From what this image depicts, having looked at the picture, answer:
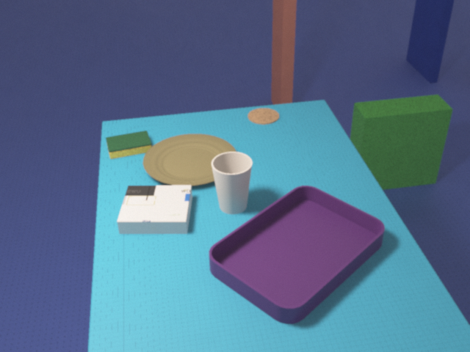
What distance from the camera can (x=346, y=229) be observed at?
113.2 centimetres

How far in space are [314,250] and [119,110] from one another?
7.851ft

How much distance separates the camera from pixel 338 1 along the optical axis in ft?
15.694

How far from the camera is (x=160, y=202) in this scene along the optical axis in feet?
3.827

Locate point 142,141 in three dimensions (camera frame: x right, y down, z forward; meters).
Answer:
(-0.232, -0.085, 1.383)

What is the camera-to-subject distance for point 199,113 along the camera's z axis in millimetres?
1552

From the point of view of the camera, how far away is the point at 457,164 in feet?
8.941

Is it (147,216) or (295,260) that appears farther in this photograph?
(147,216)

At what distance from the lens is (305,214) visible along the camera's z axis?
1173 mm

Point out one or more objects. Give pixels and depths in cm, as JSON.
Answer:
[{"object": "box", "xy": [156, 210], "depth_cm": 114.6}, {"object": "plate", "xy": [185, 158], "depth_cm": 135.6}]

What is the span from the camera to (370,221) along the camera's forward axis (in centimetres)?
111.3

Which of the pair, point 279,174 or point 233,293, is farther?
point 279,174

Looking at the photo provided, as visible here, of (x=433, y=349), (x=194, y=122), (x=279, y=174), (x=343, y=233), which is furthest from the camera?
(x=194, y=122)

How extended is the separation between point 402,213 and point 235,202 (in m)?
1.472

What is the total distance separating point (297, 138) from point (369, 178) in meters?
0.234

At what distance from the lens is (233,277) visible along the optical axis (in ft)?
3.232

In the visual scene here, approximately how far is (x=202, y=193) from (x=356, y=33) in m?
3.287

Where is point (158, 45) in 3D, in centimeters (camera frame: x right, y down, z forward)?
(-55.7, -95.6, 405.9)
